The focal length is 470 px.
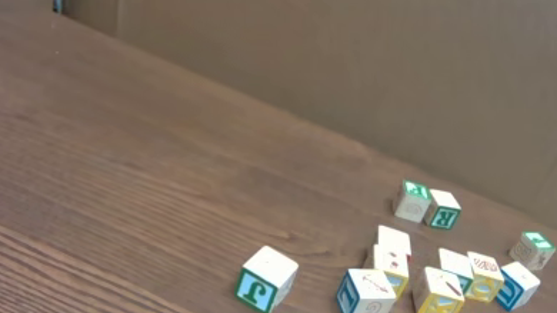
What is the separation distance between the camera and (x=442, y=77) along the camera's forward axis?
56.8 centimetres

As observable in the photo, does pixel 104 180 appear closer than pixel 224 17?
Yes

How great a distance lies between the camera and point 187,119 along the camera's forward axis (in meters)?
0.54

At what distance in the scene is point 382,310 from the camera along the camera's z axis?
326 mm

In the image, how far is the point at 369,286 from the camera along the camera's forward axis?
12.80 inches

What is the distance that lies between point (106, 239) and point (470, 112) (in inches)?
17.45

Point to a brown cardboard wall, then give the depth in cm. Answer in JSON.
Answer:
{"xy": [464, 42], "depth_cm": 54.3}

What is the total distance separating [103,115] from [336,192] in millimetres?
248

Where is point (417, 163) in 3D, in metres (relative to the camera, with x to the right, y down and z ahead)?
(0.193, 0.010, 0.623)

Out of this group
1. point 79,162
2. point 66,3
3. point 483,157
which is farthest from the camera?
point 66,3

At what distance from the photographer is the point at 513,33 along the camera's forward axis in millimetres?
516

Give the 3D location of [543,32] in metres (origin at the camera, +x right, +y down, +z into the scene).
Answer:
(0.305, -0.145, 0.503)

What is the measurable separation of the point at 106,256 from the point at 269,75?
0.39 meters

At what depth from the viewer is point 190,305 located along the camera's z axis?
311 mm

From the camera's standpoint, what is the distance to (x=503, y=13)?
1.686ft

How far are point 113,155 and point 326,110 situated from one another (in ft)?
0.99

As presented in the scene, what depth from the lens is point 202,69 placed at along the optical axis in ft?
2.31

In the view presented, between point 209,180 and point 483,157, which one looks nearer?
point 209,180
